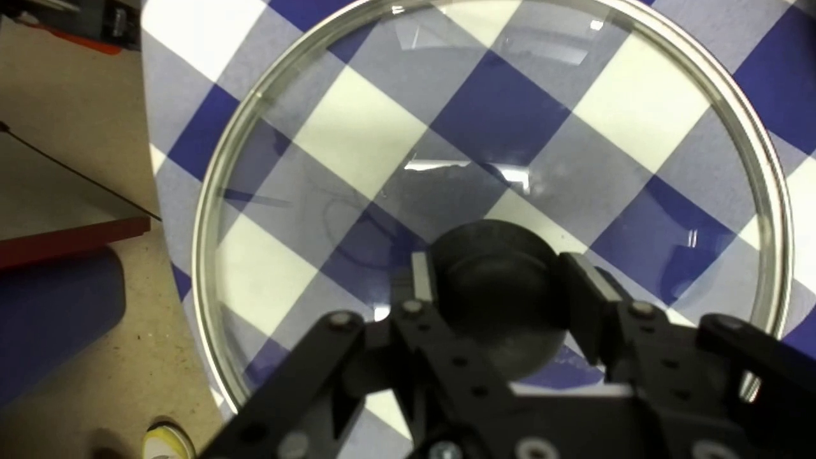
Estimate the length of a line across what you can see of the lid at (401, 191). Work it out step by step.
Actual size ≈ 23.8 cm
Edges: (198, 219), (769, 141)
Size in the image = √((769 − 198)² + (219 − 141)²) = 576 px
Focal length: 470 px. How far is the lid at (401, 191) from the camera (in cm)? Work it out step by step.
Depth = focal length × actual size / size in the image = 470 × 23.8 / 576 = 19.4 cm
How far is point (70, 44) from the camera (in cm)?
96.6
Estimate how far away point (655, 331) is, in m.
0.114
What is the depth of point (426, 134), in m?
0.205
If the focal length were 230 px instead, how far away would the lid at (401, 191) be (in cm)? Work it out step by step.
Depth = focal length × actual size / size in the image = 230 × 23.8 / 576 = 9.5 cm
